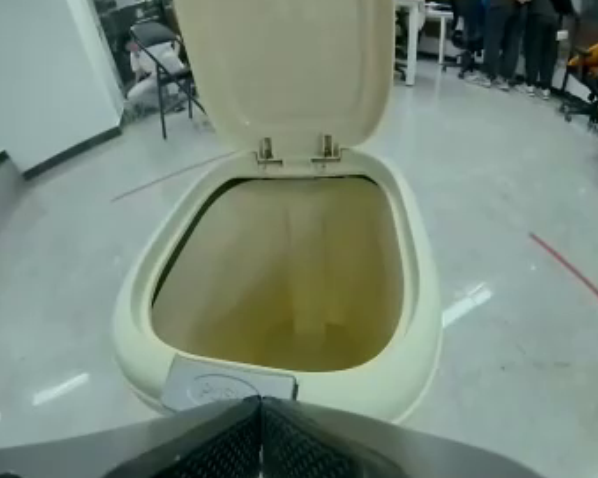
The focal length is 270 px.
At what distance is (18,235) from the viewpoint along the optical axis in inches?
39.51

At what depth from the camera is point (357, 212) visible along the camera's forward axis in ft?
1.00

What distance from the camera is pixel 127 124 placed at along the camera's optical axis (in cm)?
231.1

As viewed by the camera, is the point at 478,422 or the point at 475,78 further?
the point at 475,78

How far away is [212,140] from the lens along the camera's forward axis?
4.856 feet

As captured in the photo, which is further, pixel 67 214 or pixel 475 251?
pixel 67 214

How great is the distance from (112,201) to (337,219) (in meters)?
1.19

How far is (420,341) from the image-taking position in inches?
5.09

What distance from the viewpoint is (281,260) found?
0.39 m

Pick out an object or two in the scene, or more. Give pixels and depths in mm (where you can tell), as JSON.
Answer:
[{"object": "cream trash bin", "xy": [424, 346], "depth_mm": 128}, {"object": "grey button", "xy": [214, 392]}]

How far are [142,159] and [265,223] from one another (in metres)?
1.49

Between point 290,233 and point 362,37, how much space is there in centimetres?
24.2

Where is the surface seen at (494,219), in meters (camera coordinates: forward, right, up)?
(0.783, 0.633, 0.075)

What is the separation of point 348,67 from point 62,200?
1725 mm

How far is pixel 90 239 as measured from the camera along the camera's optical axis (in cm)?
87.3

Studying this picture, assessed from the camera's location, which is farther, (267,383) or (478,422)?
(478,422)

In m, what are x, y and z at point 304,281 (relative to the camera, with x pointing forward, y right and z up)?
(0.423, 0.009, -0.068)

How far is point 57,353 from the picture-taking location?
49.3 cm
